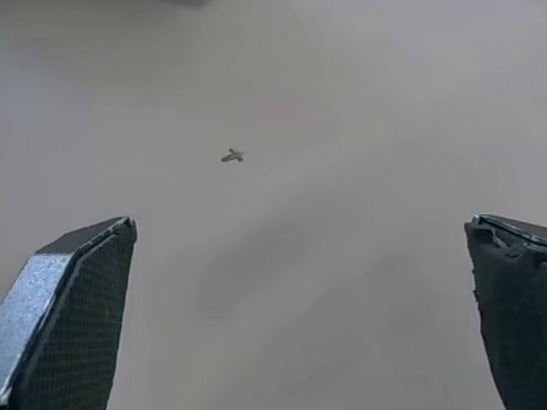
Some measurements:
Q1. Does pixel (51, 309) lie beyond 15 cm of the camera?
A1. Nope.

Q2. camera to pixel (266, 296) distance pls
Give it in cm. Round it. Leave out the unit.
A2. 16

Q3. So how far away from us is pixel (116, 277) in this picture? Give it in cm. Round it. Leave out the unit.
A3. 9

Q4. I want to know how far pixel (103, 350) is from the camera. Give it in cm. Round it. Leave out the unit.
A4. 8

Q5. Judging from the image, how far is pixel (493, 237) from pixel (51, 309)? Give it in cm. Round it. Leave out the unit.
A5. 7

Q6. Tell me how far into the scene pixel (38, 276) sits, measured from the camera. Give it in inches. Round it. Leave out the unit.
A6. 3

